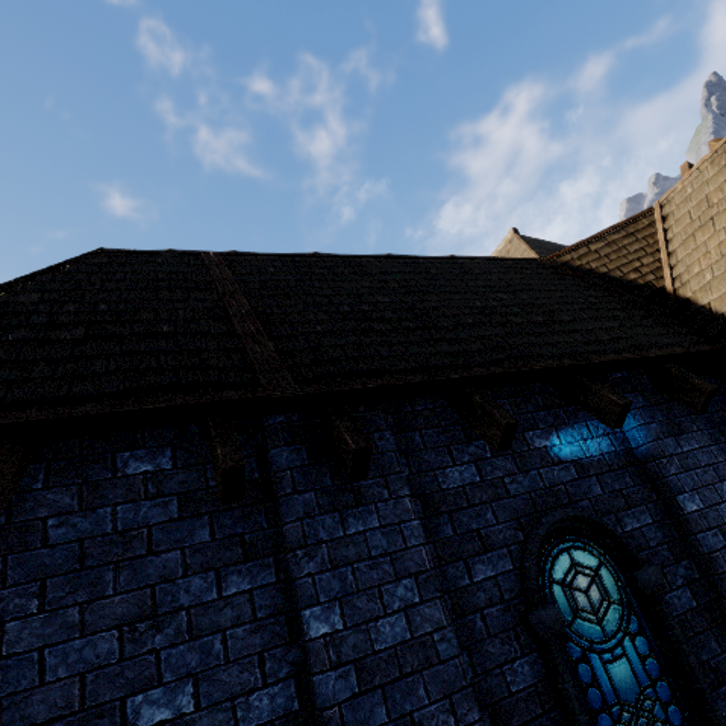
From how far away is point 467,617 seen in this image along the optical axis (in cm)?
374

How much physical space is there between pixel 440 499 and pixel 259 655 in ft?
5.88

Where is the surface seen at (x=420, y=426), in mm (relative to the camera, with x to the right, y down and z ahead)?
(534, 584, 4464)

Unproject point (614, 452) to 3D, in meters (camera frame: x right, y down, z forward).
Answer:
(2.65, 0.94, 5.07)

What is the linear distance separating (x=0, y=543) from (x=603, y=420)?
4793 mm

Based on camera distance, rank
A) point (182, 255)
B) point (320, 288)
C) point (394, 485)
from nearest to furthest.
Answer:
1. point (394, 485)
2. point (320, 288)
3. point (182, 255)

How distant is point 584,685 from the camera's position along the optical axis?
149 inches

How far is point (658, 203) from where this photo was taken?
8.26m

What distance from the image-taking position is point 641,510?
4803 mm

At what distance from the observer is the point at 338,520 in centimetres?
358

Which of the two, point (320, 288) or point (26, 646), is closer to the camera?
point (26, 646)

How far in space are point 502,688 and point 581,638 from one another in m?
0.87

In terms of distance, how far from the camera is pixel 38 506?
10.6 feet

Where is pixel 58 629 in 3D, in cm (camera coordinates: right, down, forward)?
(-179, 157, 294)

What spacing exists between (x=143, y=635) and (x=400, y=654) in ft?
5.36

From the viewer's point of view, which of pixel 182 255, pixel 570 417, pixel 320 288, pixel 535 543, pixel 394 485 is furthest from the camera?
pixel 182 255

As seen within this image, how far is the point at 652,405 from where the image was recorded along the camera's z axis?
5.31 metres

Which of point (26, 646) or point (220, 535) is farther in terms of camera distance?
point (220, 535)

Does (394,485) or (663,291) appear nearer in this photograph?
(394,485)

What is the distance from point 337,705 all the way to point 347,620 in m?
0.46

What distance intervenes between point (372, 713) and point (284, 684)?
58 cm

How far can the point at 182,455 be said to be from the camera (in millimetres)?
3664

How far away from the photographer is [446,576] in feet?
12.6
